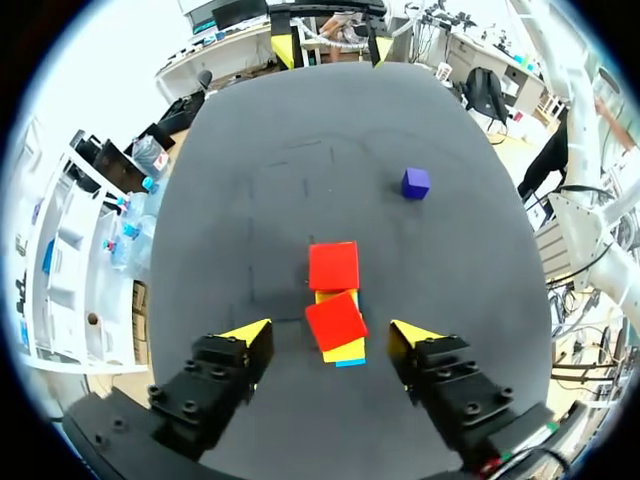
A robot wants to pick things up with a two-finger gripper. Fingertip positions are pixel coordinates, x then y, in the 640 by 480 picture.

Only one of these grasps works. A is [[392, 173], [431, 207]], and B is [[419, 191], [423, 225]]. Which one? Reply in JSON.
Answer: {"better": "A", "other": "finger_hits_object"}

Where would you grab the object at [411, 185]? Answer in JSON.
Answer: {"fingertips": [[391, 193], [434, 186]]}

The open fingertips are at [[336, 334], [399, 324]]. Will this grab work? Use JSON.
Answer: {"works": false, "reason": "finger_hits_object"}

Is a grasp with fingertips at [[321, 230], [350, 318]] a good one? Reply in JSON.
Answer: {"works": false, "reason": "finger_hits_object"}

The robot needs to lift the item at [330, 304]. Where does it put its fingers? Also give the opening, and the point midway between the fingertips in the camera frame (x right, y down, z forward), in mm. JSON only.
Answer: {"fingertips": [[299, 303], [371, 295]], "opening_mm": 55, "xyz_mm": [4, 41, 154]}

